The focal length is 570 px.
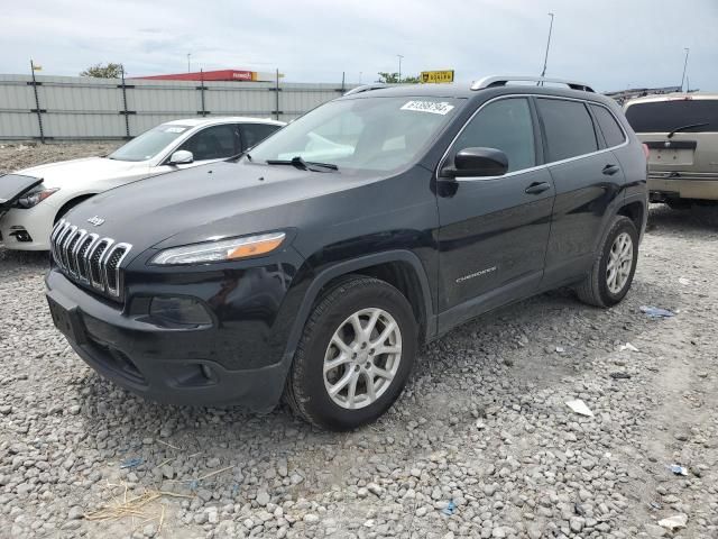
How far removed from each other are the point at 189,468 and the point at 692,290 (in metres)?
4.93

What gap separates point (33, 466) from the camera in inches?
104

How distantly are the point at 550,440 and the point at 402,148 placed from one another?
1765 mm

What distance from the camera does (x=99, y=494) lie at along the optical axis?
2484 millimetres

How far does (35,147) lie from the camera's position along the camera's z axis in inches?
715

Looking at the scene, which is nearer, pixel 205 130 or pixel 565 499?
pixel 565 499

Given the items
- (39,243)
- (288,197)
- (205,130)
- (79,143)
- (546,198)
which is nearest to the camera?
(288,197)

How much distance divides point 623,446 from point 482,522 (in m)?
1.00

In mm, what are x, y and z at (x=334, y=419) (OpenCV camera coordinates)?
(-118, 733, 2789)

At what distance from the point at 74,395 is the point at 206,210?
149 centimetres

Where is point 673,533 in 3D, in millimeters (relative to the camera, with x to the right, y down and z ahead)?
(1295, 1087, 2344)

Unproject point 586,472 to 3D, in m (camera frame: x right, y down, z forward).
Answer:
(1.08, 0.96, 2.70)

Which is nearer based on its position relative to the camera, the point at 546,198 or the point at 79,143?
the point at 546,198

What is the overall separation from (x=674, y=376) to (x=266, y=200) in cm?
286

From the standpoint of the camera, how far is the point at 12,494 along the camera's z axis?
8.12ft

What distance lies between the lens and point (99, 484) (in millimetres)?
2549

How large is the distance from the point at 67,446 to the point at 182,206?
1316 millimetres

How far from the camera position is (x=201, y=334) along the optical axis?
93.7 inches

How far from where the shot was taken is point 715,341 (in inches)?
167

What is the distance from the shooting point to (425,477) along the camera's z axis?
2631 mm

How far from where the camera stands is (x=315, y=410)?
2.71 metres

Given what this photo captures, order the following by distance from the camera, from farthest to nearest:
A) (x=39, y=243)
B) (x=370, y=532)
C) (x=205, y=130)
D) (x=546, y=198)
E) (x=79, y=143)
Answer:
(x=79, y=143), (x=205, y=130), (x=39, y=243), (x=546, y=198), (x=370, y=532)

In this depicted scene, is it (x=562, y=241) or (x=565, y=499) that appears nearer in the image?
(x=565, y=499)
